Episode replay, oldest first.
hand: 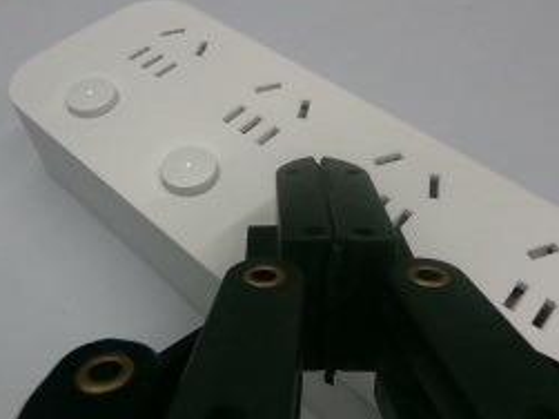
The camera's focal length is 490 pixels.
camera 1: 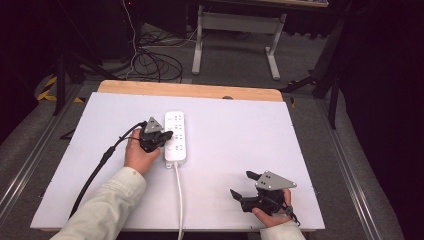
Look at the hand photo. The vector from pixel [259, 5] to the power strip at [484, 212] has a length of sixteen centimetres.
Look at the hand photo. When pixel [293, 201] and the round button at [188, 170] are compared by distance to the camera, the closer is pixel [293, 201].
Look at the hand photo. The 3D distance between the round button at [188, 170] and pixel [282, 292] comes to six centimetres.
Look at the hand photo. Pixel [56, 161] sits fifteen centimetres from the camera.
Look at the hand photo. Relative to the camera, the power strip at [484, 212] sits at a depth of twelve centimetres.
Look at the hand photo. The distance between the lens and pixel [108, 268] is fourteen centimetres.
